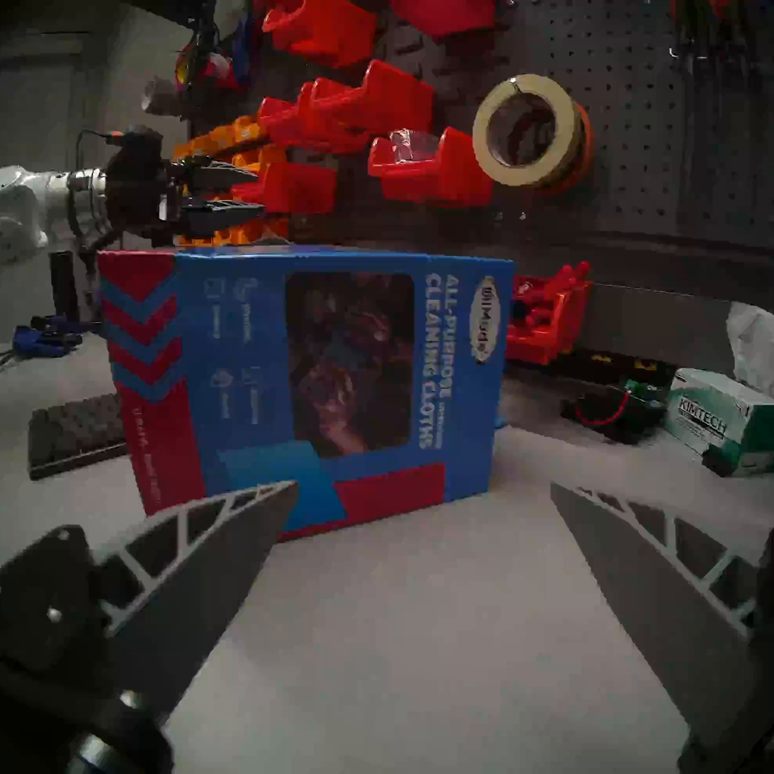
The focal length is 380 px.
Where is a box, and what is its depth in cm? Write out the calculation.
Pixel: (312, 380)
Edge pixels: (119, 395), (499, 387)
Size in the image = √((499 − 119)² + (395 − 387)²) = 380 px
Actual size ≈ 23.3 cm
Depth = focal length × actual size / size in the image = 380 × 23.3 / 380 = 23.3 cm
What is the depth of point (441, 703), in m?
0.150
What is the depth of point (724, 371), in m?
0.393
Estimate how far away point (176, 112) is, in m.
0.789
